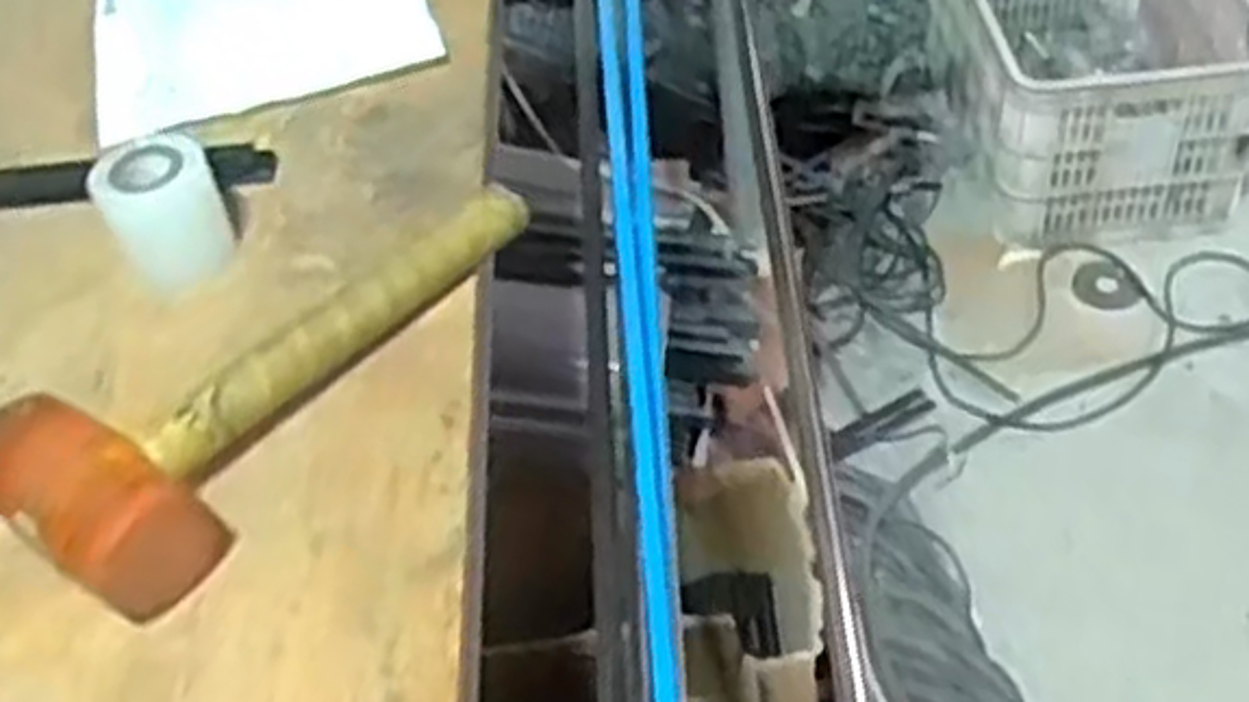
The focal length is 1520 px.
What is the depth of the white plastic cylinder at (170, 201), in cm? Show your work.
Endpoints: (132, 141), (195, 284)
Physical span ≈ 8.3 cm
Span in pixels = √((195 - 132)² + (284 - 141)²) = 156 px
Distance = focal length × physical span / span in pixels = 1520 × 8.3 / 156 = 80.9 cm
